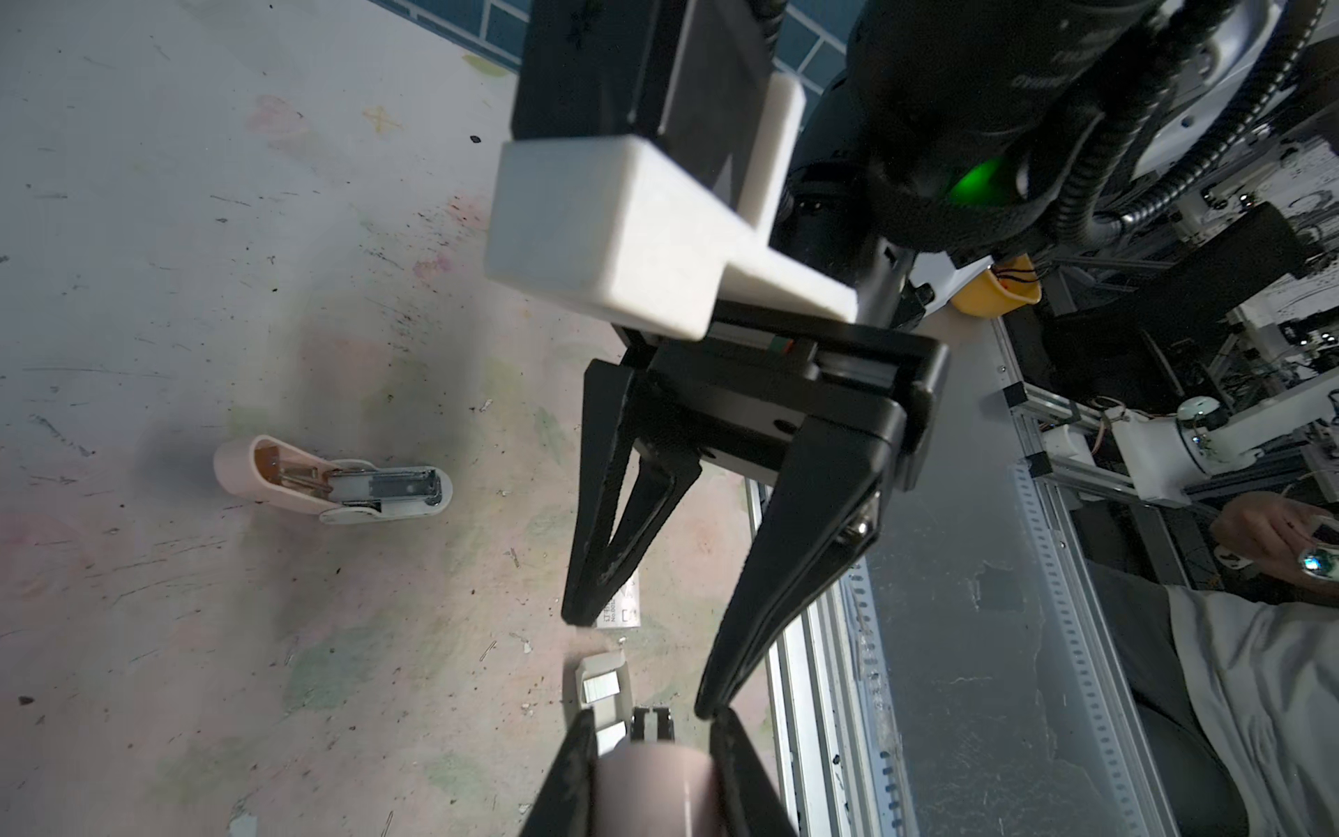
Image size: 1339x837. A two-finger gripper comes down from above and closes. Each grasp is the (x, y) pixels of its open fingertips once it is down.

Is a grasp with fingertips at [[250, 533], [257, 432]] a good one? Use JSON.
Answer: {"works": true}

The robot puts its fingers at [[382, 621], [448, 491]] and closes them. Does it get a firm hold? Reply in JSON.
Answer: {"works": false, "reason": "slips"}

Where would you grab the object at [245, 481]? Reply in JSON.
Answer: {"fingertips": [[200, 504], [384, 464]]}

